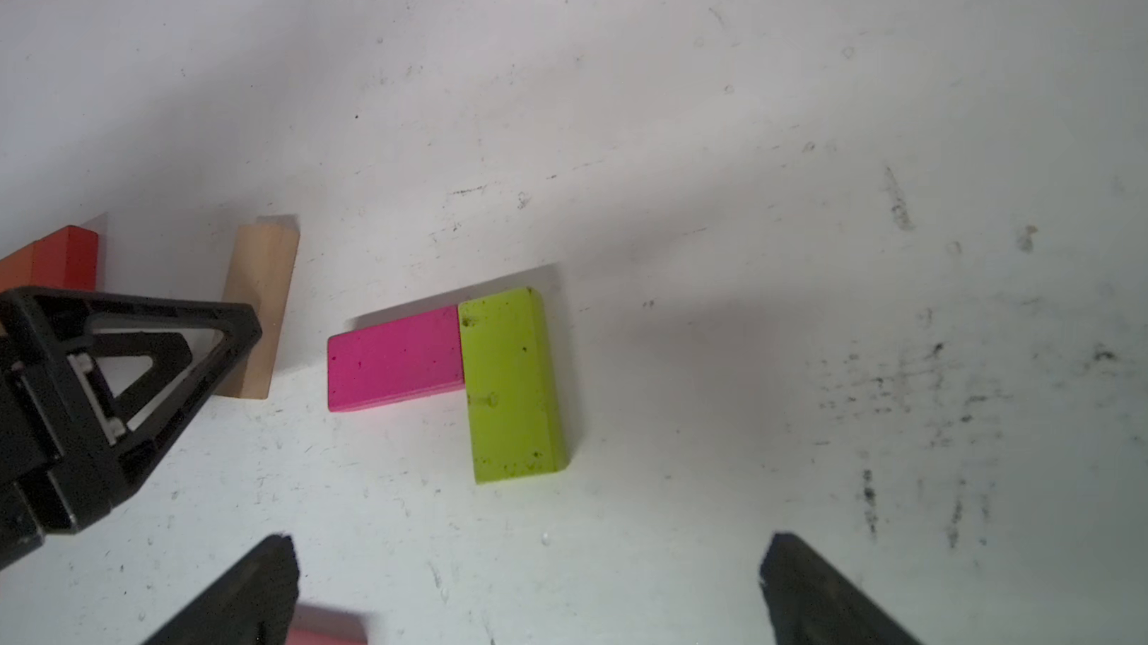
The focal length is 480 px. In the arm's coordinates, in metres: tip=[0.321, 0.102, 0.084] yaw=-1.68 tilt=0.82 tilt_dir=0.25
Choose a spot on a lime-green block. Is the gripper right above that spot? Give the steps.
Lime-green block: pixel (514, 383)
Going straight down, the gripper lands at: (608, 511)
Error right in the image ≈ -0.027 m
Error up in the image ≈ 0.039 m
Image right, in the arm's axes = (cos(yaw), sin(yaw)) = (cos(-1.68), sin(-1.68)) = (-0.109, -0.994)
Image up, in the arm's axes = (-sin(yaw), cos(yaw)) = (0.994, -0.109)
Move = error right × image right + error up × image up = -0.027 × (-0.109, -0.994) + 0.039 × (0.994, -0.109) = (0.042, 0.023) m
New position = tip + move = (0.321, 0.102) + (0.042, 0.023) = (0.363, 0.125) m
Length of the move = √(0.042² + 0.023²) = 0.048 m
Lined up (within 0.02 m)? 0.048 ≥ 0.02, so no
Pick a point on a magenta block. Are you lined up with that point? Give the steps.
Magenta block: pixel (394, 362)
Going straight down, the gripper lands at: (608, 511)
Error right in the image ≈ -0.077 m
Error up in the image ≈ 0.048 m
Image right, in the arm's axes = (cos(yaw), sin(yaw)) = (cos(-1.68), sin(-1.68)) = (-0.109, -0.994)
Image up, in the arm's axes = (-sin(yaw), cos(yaw)) = (0.994, -0.109)
Move = error right × image right + error up × image up = -0.077 × (-0.109, -0.994) + 0.048 × (0.994, -0.109) = (0.056, 0.071) m
New position = tip + move = (0.321, 0.102) + (0.056, 0.071) = (0.377, 0.173) m
Length of the move = √(0.056² + 0.071²) = 0.090 m
Lined up (within 0.02 m)? 0.090 ≥ 0.02, so no
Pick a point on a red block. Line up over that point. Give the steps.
Red block: pixel (68, 259)
Going straight down, the gripper lands at: (608, 511)
Error right in the image ≈ -0.298 m
Error up in the image ≈ 0.109 m
Image right, in the arm's axes = (cos(yaw), sin(yaw)) = (cos(-1.68), sin(-1.68)) = (-0.109, -0.994)
Image up, in the arm's axes = (-sin(yaw), cos(yaw)) = (0.994, -0.109)
Move = error right × image right + error up × image up = -0.298 × (-0.109, -0.994) + 0.109 × (0.994, -0.109) = (0.141, 0.284) m
New position = tip + move = (0.321, 0.102) + (0.141, 0.284) = (0.462, 0.386) m
Length of the move = √(0.141² + 0.284²) = 0.317 m
Already lined up (within 0.02 m)? 0.317 ≥ 0.02, so no
